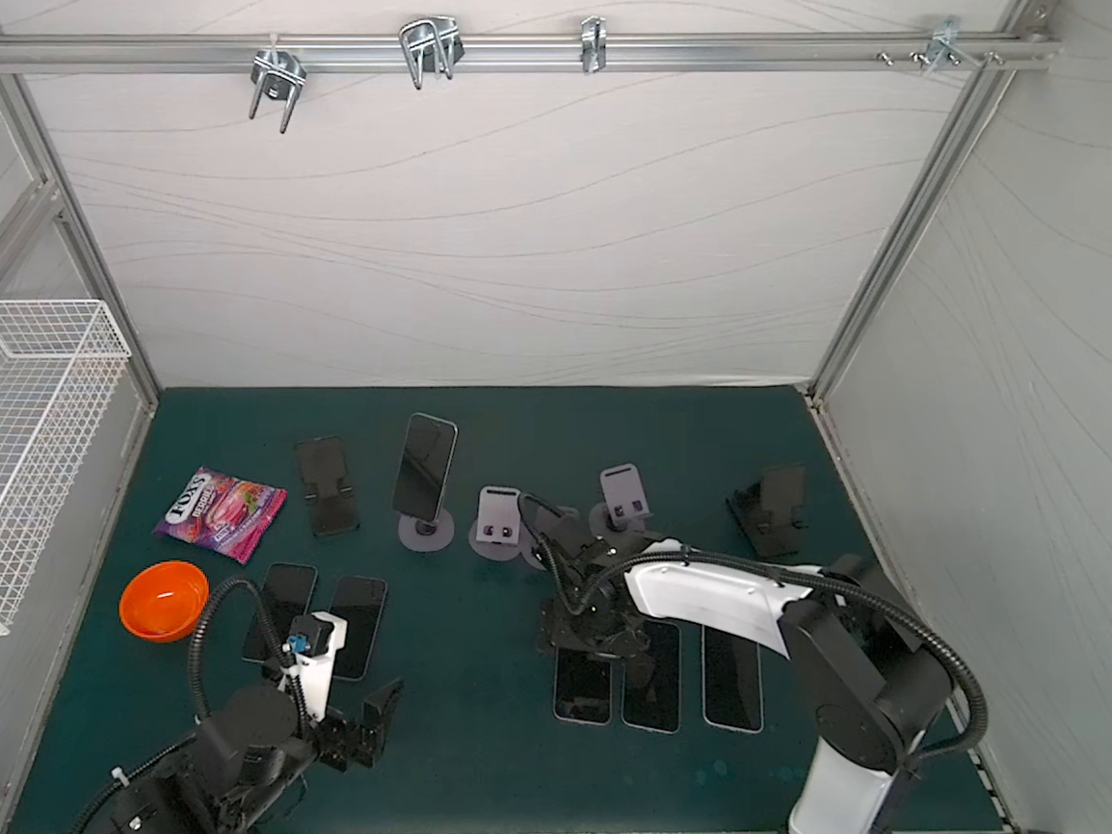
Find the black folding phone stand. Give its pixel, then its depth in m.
(332, 484), 1.044 m
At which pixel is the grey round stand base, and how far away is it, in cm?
(419, 534), 105.4 cm
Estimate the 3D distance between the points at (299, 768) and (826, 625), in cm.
45.0
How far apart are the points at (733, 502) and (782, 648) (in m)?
0.609
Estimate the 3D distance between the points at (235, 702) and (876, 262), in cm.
108.2
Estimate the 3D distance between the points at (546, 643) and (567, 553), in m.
0.161
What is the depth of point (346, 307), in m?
1.154
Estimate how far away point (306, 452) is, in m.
1.016
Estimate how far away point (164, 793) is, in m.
0.557
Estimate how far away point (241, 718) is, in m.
0.546
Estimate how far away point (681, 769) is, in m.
0.842
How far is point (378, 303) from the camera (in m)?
1.141
